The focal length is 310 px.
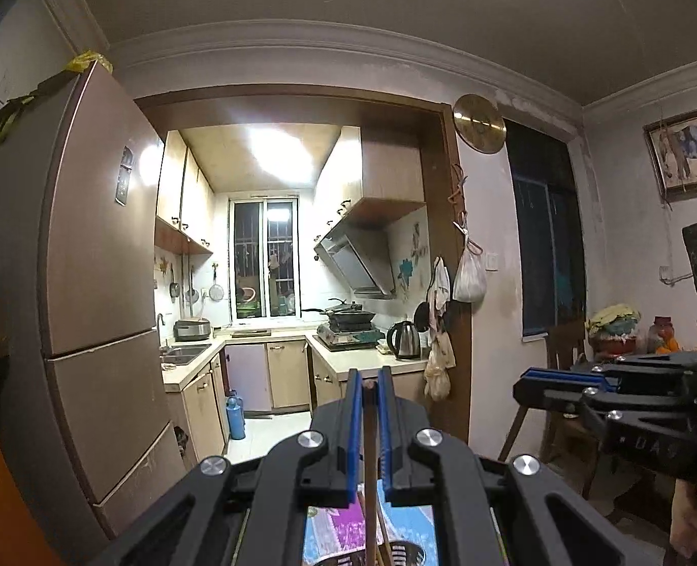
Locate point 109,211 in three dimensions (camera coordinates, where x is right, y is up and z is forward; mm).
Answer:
(-639, 200, 634)

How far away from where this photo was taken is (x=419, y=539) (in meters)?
0.42

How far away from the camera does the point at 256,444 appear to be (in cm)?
218.1

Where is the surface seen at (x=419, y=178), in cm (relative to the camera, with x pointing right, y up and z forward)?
(38.8, 58.6, 163.7)

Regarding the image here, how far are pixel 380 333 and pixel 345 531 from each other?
164.7 cm

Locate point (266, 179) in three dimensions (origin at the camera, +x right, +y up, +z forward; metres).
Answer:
(-0.833, 1.049, 2.979)

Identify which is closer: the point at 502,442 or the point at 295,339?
the point at 502,442

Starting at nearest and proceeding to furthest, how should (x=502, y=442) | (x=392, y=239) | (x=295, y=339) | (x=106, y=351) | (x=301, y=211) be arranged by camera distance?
(x=106, y=351) → (x=502, y=442) → (x=392, y=239) → (x=295, y=339) → (x=301, y=211)

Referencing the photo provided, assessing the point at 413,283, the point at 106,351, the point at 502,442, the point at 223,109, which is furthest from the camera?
the point at 413,283

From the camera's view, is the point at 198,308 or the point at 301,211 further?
the point at 301,211

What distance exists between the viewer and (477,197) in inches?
54.77

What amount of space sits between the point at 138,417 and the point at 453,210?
1.49m

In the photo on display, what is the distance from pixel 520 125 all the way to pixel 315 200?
85.96 inches

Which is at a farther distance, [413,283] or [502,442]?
[413,283]

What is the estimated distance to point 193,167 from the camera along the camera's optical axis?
2153 millimetres

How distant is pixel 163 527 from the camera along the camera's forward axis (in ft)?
0.14

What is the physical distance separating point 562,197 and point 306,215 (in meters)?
2.59

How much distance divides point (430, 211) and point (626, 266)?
58.91 inches

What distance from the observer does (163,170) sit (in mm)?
1501

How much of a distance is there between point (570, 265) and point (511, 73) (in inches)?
52.71

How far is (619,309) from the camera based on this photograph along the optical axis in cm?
143.3

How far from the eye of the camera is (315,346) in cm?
227.4

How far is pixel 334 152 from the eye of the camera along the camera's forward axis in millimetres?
2222
